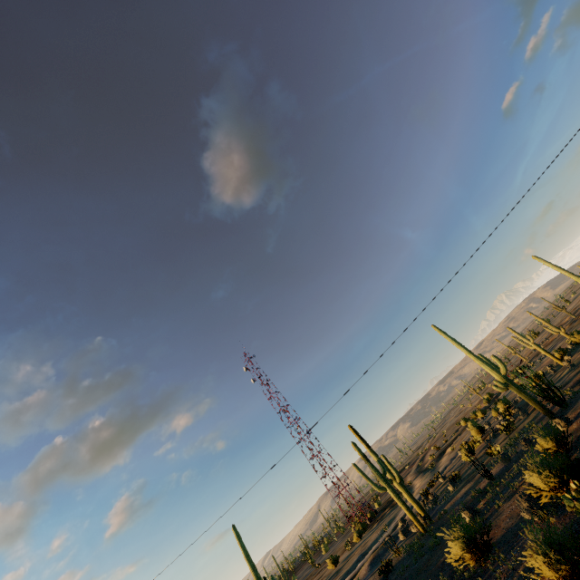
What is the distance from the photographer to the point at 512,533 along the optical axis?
42.8ft

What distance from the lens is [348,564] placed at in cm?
4397

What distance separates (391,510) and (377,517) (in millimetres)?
14266

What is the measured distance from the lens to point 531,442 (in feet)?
66.7

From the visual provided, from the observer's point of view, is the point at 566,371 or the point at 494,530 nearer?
the point at 494,530

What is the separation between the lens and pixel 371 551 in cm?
3694

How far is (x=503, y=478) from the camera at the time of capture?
19.9 metres

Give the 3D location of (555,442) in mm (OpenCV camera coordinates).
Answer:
(13966, 8018, 15227)

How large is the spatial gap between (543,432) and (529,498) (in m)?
5.17

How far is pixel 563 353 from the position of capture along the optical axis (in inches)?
1649

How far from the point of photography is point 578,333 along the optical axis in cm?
4184

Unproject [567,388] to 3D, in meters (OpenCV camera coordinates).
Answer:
(23.47, 8.31, 24.50)

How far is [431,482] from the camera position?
39.2 meters

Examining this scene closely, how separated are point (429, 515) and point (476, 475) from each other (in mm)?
5520

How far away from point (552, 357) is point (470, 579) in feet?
126

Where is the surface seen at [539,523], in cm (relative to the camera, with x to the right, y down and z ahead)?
(1030, 962, 1196)

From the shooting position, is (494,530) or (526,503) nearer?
(526,503)

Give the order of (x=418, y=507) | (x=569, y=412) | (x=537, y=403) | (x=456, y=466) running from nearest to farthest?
(x=569, y=412), (x=537, y=403), (x=418, y=507), (x=456, y=466)

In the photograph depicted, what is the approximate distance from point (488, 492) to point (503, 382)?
8.07 m

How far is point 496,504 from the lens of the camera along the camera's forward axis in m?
16.7

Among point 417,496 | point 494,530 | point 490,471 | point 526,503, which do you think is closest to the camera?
point 526,503

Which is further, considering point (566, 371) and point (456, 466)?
point (456, 466)

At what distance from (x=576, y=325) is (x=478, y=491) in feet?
223
